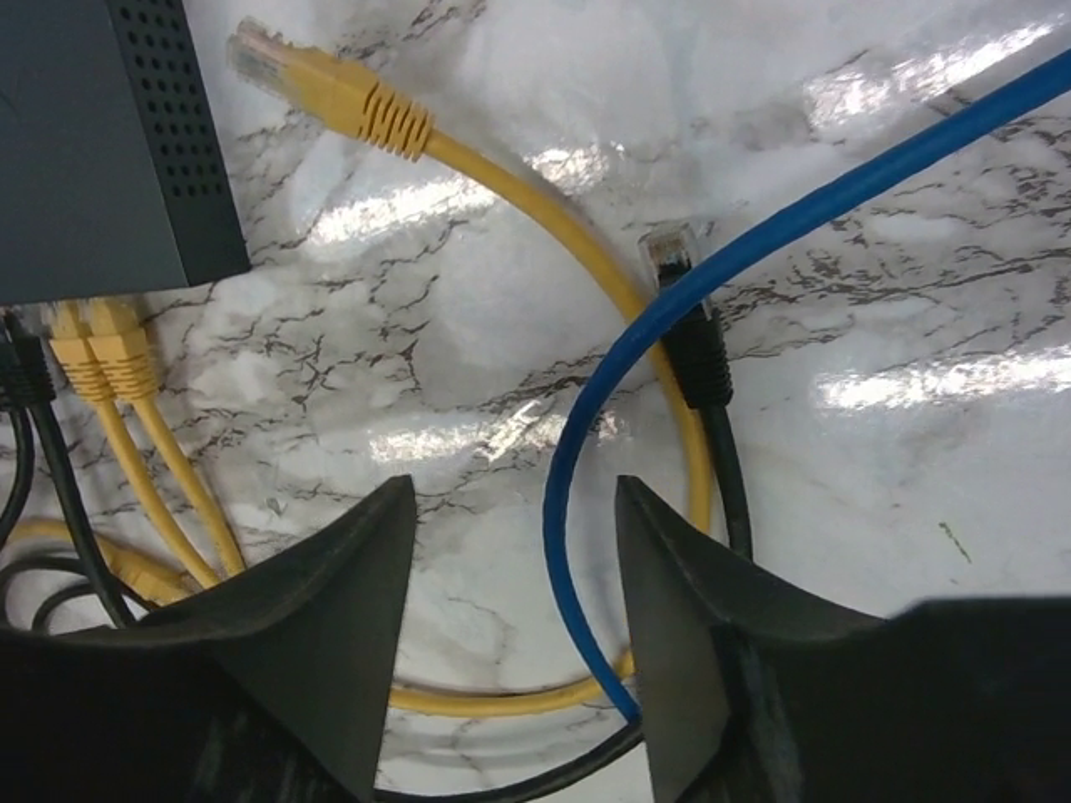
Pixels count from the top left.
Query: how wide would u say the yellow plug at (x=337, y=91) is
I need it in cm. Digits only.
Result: 1.3
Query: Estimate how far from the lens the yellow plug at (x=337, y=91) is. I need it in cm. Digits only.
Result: 13.8
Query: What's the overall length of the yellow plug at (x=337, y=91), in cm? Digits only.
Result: 4.5
